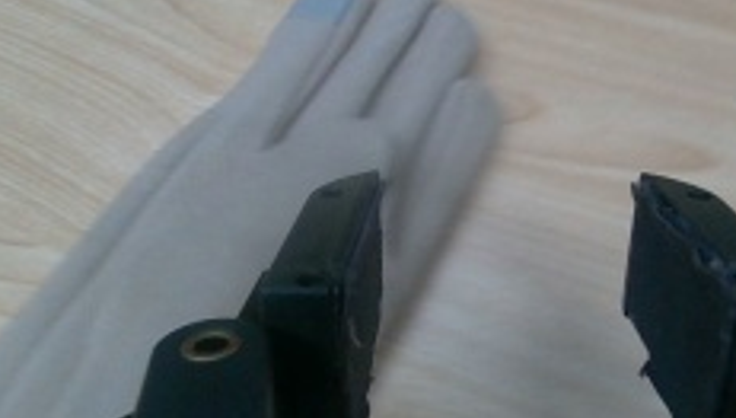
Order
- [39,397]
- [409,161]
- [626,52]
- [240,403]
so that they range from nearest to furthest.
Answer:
[240,403] → [39,397] → [409,161] → [626,52]

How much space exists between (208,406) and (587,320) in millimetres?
119

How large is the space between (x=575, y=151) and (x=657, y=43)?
0.164ft

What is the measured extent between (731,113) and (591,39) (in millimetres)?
47

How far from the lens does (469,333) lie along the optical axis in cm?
16.4

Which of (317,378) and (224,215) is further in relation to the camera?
(224,215)

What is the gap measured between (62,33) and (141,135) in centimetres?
5.7

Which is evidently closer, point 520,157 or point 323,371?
point 323,371

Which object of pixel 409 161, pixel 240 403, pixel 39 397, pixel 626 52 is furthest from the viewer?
pixel 626 52

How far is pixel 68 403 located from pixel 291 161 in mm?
72

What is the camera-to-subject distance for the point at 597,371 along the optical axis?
15.5 centimetres

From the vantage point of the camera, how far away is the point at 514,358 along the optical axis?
0.159m

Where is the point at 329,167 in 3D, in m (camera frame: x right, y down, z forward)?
(-0.009, -0.010, 0.169)

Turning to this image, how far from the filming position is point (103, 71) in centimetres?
22.5

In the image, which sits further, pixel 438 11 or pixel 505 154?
pixel 438 11

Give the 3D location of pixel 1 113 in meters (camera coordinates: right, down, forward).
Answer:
(-0.110, -0.029, 0.220)

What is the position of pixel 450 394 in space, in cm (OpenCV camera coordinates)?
(1.9, 4.2, 15.7)

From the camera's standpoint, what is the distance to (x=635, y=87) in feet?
0.642

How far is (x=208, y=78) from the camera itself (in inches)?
8.57

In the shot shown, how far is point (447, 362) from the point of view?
0.161 metres

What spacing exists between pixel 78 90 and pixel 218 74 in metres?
0.043

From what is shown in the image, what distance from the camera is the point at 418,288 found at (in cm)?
17.2

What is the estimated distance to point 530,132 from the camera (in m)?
0.192
